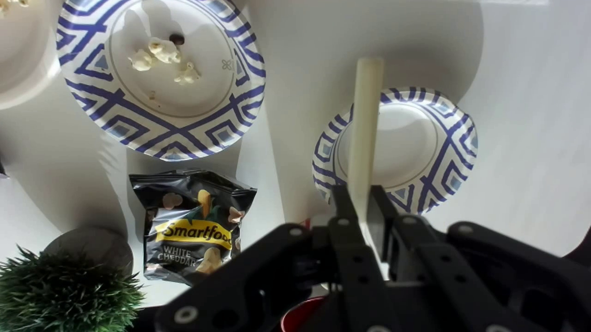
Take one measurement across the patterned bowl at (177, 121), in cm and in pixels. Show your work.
Real size ≈ 14.9 cm
Opposite edges: (66, 80), (264, 80)
Size in the image = 264 − 66 = 198 px
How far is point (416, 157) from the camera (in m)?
0.352
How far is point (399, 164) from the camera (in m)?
0.357
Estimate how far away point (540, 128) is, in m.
0.333
